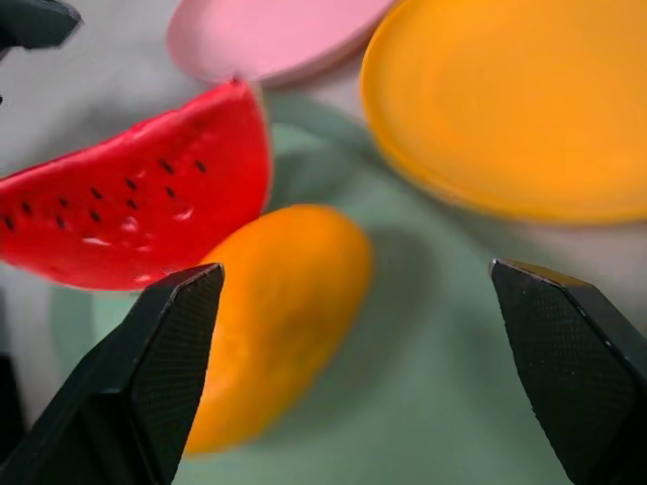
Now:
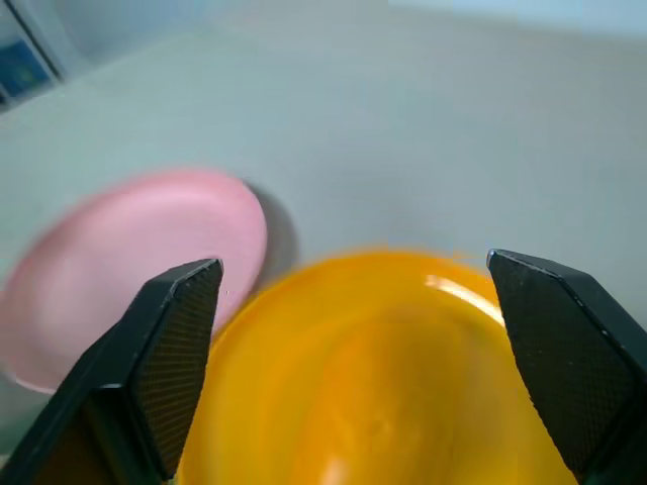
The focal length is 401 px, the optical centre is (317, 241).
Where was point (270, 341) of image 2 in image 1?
[408, 45]
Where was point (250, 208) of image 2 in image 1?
out of view
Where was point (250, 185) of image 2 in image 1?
out of view
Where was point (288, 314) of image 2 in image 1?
[424, 22]
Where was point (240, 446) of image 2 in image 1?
[392, 118]
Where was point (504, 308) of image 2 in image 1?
on the gripper
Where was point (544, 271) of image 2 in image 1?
on the gripper
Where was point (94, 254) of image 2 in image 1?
[218, 22]
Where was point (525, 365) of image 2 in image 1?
on the gripper
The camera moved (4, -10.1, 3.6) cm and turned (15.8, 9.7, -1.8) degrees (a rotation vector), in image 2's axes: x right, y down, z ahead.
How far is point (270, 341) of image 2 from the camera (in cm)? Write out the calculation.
Match in image 1: (408, 45)
Lens distortion: small
With the camera's turn undone = (408, 45) rotated by (-15.8, -9.7, 1.8) degrees = (337, 173)
Shift in y = 173 - 341 = -168 px
Pixels from centre = 173 - 241 = -68 px
Depth = (focal length · move down - pixels from centre · move ahead) / shift = (401 · (-10.1) - (-68) · 3.6) / (-168) = (-4050.1 - (-244.8)) / (-168) = -3805.3 / (-168) = 22.7 cm
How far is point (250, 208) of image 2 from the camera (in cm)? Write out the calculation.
Match in image 1: out of view, so can't triangulate
Estimated depth ≈ 30.2 cm
